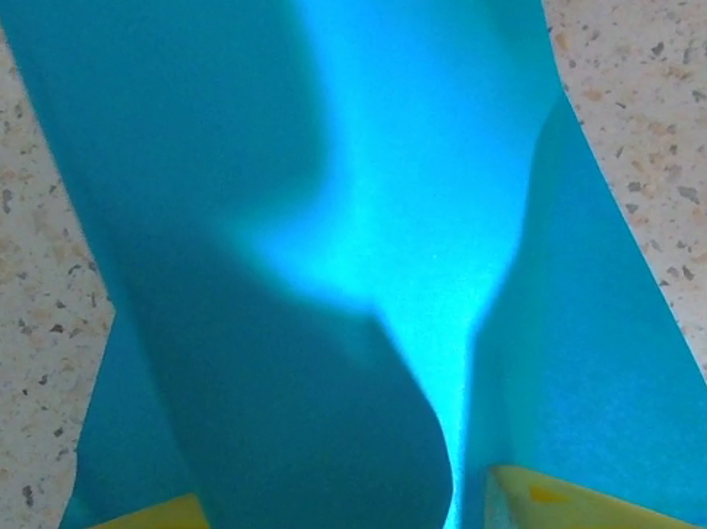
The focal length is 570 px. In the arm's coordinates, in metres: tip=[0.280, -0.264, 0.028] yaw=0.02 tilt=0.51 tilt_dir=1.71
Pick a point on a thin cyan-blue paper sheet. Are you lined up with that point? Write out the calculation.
Thin cyan-blue paper sheet: at (381, 286)
Where the gripper would land: (403, 466)
Error right in the image ≈ -0.003 m
Error up in the image ≈ 0.034 m
Image right, in the arm's axes = (cos(yaw), sin(yaw)) = (cos(0.02), sin(0.02)) = (1.000, 0.020)
Image up, in the arm's axes = (-sin(yaw), cos(yaw)) = (-0.020, 1.000)
Move = error right × image right + error up × image up = -0.003 × (1.000, 0.020) + 0.034 × (-0.020, 1.000) = (-0.004, 0.034) m
Goal = tip + move = (0.280, -0.264) + (-0.004, 0.034) = (0.276, -0.230) m
Length of the move = √((-0.004)² + 0.034²) = 0.034 m
Lined up (within 0.02 m)? 0.034 ≥ 0.02, so no
